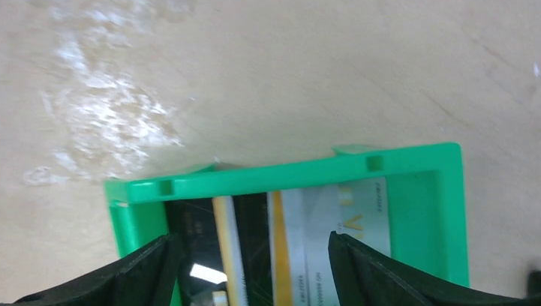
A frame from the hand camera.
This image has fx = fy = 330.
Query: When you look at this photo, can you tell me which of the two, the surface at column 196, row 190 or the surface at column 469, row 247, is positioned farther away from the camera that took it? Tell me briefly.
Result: That's the surface at column 469, row 247.
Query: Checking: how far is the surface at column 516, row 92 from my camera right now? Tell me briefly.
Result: Estimated at 209 millimetres.
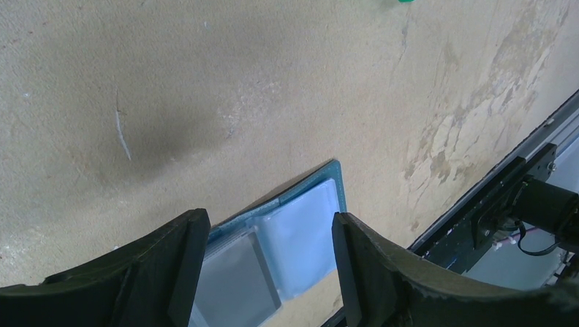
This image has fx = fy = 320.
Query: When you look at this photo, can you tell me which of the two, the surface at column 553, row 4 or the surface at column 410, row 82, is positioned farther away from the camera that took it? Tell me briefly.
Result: That's the surface at column 553, row 4.
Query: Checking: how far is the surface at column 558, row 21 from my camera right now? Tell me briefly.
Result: Estimated at 364 millimetres.
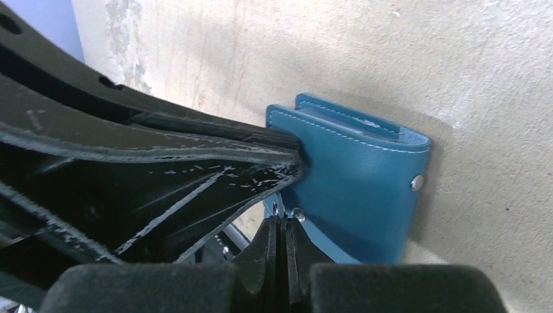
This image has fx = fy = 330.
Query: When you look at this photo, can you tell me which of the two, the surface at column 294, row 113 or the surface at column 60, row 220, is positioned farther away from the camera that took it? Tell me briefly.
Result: That's the surface at column 294, row 113.
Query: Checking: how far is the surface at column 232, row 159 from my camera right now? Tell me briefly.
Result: Estimated at 123 millimetres.
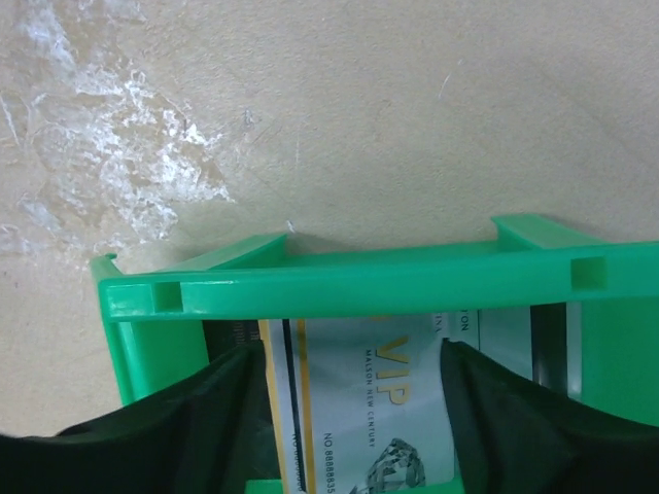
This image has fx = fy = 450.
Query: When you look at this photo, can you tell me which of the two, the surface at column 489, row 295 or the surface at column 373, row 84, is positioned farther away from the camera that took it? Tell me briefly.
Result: That's the surface at column 373, row 84.
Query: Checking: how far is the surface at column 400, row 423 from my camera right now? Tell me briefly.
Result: Estimated at 171 millimetres.
